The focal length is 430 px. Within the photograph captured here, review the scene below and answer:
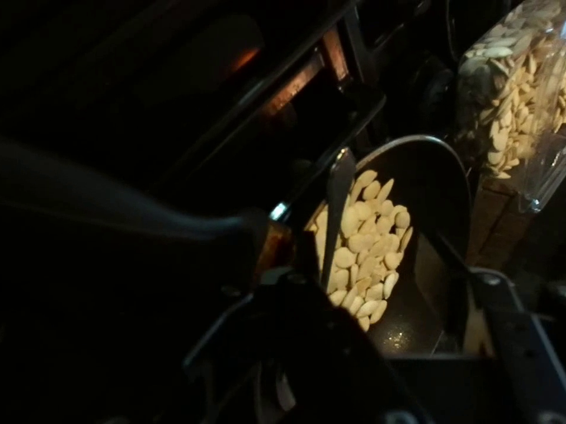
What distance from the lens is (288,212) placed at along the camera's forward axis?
226 millimetres

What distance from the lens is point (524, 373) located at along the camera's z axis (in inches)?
3.12

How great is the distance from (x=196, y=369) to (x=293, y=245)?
10.2cm

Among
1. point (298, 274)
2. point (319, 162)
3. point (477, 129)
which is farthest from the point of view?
point (477, 129)

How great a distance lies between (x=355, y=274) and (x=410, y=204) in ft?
0.218

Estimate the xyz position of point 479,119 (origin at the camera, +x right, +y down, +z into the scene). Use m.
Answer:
(0.145, -0.069, 0.318)

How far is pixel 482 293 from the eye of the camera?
0.383ft

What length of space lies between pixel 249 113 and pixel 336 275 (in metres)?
0.107

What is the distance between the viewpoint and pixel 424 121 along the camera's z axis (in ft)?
1.283

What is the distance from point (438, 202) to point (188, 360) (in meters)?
0.240

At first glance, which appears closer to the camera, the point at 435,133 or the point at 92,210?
the point at 92,210

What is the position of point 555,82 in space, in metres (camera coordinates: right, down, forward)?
(0.204, -0.097, 0.322)

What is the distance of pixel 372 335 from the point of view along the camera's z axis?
0.325 m

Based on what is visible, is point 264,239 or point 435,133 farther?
point 435,133

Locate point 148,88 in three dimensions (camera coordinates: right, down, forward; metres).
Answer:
(-0.056, -0.051, 0.181)

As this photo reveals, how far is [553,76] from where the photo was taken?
31.8cm

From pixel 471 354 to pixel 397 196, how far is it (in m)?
0.192

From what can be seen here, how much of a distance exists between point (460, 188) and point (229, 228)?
190 mm

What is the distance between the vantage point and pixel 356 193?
25.5cm

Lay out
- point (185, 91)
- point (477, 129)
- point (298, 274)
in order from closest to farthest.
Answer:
point (298, 274)
point (185, 91)
point (477, 129)

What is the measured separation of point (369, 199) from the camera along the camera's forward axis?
0.269 metres

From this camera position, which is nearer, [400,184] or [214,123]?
[214,123]

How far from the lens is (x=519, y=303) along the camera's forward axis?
11.4cm
